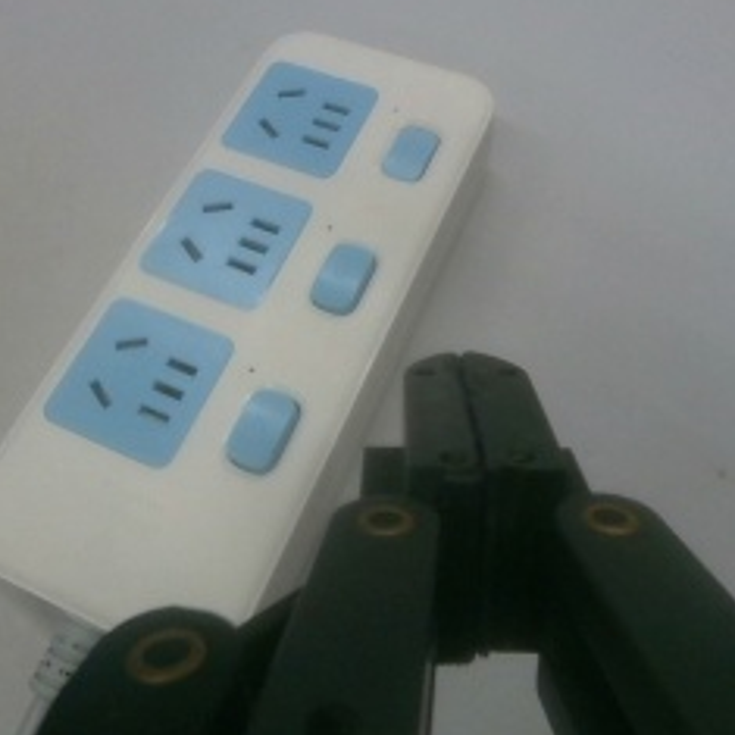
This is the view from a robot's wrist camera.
How far does the switch at (264,433) lie from the point of view of this shot?
A: 5.9 inches B: 3.3 inches C: 10.5 inches D: 18.8 inches
=> A: 5.9 inches
The switch at (264,433) width?
A: 0.5 inches B: 1.0 inches
=> A: 0.5 inches
Quick one: depth of the strip at (239,301)?
A: 13.3 inches B: 6.5 inches C: 3.2 inches D: 27.4 inches
=> B: 6.5 inches
The switch at (264,433), length end to end?
=> 0.7 inches.
